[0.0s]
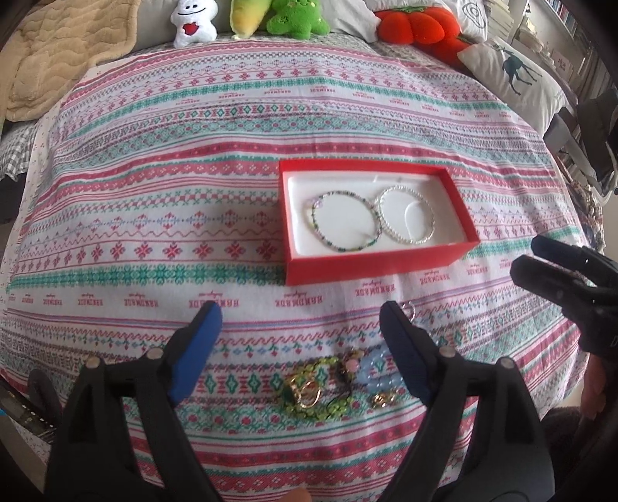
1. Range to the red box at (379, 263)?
0.179 m
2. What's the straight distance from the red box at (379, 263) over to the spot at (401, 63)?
0.486 m
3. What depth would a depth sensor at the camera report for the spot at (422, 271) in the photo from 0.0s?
0.218 m
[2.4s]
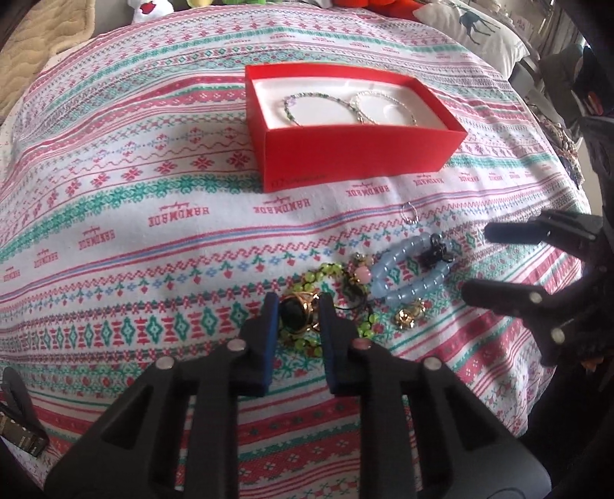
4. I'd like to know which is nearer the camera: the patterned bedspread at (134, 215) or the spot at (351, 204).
The patterned bedspread at (134, 215)
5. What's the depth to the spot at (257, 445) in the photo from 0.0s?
0.130 m
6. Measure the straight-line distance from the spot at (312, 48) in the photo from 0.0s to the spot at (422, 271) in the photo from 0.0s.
0.429 m
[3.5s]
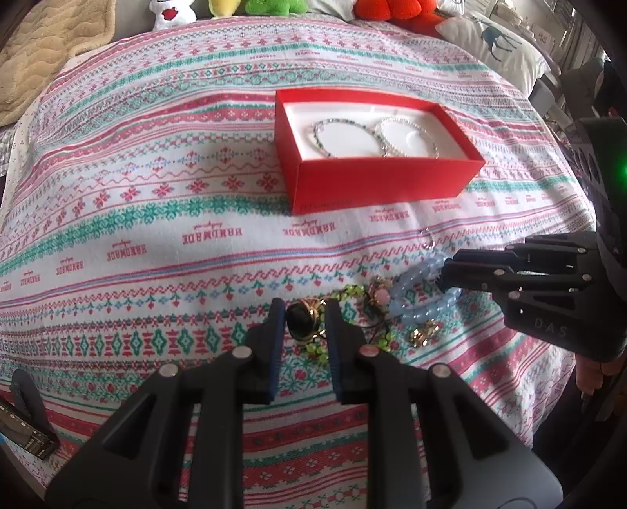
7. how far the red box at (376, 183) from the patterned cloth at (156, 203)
0.162 m
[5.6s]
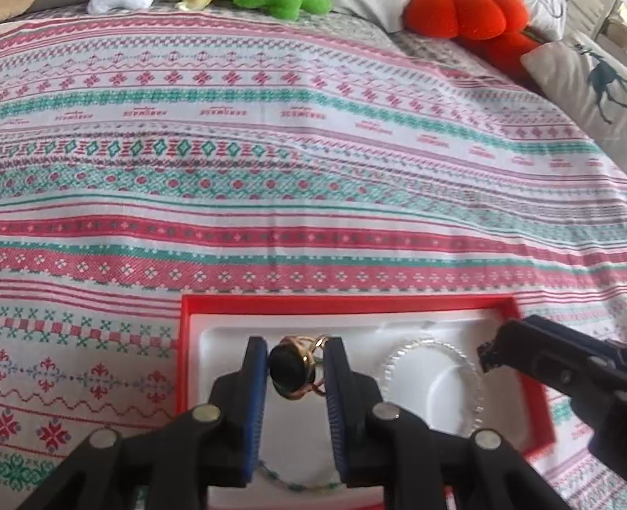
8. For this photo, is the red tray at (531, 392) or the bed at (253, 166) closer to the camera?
The red tray
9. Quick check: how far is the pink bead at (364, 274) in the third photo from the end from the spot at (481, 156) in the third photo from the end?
0.266 m
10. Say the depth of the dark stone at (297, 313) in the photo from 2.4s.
0.108 m
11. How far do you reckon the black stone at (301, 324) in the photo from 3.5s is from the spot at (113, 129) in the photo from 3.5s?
0.297 m
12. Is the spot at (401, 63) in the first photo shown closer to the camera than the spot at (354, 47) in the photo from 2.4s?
Nope
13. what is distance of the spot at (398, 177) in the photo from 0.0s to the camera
0.215 m
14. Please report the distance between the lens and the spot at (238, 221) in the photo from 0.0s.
0.213 m
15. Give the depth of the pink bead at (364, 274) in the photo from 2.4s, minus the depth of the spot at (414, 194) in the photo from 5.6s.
-0.122 m
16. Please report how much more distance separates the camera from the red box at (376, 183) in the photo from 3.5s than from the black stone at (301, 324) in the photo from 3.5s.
0.055 m
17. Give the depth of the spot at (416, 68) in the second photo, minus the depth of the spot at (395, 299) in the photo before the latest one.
0.154 m
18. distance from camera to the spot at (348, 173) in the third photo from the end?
0.171 m
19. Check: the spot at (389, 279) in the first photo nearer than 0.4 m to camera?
Yep
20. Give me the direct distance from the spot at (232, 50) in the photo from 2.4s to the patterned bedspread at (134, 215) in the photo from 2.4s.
0.246 m
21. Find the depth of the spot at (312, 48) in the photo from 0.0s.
0.339 m
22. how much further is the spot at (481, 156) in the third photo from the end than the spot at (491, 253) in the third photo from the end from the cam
0.069 m
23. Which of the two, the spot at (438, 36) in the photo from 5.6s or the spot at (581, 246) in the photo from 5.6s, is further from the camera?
The spot at (438, 36) in the photo from 5.6s
